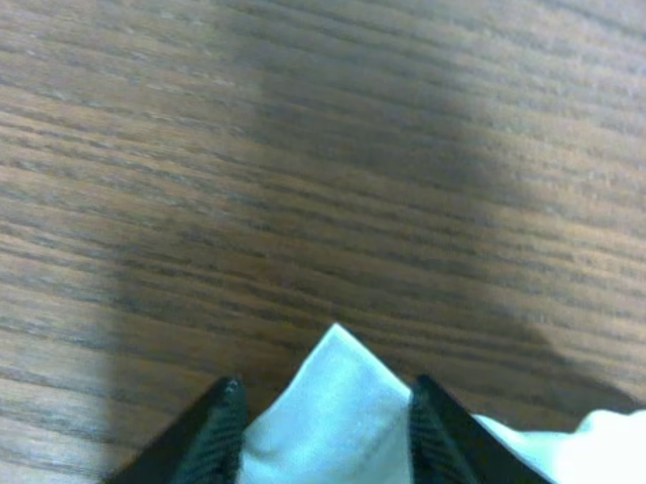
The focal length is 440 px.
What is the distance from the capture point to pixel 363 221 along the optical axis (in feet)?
0.345

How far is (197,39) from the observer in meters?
0.104

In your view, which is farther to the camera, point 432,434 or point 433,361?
point 433,361

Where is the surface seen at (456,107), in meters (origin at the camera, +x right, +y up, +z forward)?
(0.033, 0.034, 0.111)

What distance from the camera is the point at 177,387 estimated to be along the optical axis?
0.097m

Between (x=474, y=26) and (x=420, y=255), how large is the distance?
6.1 centimetres

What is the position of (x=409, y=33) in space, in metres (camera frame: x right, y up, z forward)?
(0.022, 0.053, 0.111)

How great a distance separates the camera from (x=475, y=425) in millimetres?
70

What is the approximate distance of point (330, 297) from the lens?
4.05 inches

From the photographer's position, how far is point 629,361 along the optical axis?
110 millimetres

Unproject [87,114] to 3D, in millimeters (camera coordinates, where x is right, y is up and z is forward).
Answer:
(-54, 29, 100)

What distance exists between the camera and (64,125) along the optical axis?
3.89 inches

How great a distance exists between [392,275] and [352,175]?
0.085ft

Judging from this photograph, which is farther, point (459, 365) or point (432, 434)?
point (459, 365)

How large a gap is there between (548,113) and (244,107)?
0.254 feet

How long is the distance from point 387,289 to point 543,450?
0.173ft

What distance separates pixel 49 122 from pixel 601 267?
138mm

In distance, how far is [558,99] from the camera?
0.114 meters

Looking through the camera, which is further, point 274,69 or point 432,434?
point 274,69

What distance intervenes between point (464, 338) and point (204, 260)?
6.4cm

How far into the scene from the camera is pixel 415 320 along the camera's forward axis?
0.344 ft
